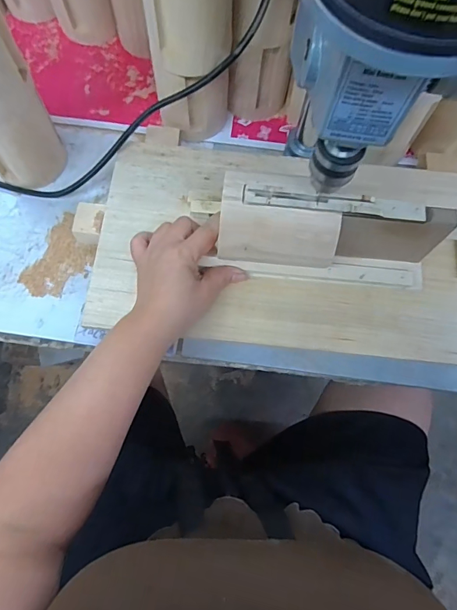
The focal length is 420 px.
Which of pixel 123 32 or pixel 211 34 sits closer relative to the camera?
pixel 211 34

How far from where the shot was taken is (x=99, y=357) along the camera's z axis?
33.1 cm

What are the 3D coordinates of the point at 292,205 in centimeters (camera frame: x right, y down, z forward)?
(5.2, -8.1, 33.8)

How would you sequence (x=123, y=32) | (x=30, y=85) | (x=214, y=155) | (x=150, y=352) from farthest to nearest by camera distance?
(x=123, y=32) > (x=214, y=155) > (x=30, y=85) > (x=150, y=352)

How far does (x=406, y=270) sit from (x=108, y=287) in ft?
0.955

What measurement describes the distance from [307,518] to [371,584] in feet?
0.575

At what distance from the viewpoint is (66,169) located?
480 millimetres

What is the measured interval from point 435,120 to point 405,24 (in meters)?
0.350

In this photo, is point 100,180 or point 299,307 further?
point 100,180

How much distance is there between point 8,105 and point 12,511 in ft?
1.084

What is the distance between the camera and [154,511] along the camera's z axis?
1.443 ft

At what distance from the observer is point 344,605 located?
8.40 inches

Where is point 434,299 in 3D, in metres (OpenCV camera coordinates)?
(0.201, -0.005, 0.410)

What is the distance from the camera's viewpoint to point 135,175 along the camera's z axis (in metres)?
0.444

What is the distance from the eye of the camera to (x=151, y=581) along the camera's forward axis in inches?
8.91

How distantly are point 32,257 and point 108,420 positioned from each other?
0.223m

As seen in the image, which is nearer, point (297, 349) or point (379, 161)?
point (297, 349)

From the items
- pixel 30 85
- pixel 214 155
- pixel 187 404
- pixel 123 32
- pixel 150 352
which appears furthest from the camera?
pixel 187 404

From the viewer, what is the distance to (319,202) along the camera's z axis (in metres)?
0.340

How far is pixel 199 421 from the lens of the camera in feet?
3.469

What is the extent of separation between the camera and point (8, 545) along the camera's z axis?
252 millimetres

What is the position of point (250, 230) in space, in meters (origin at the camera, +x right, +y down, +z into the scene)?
(0.018, -0.061, 0.343)

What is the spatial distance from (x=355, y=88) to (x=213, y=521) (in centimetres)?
35.3
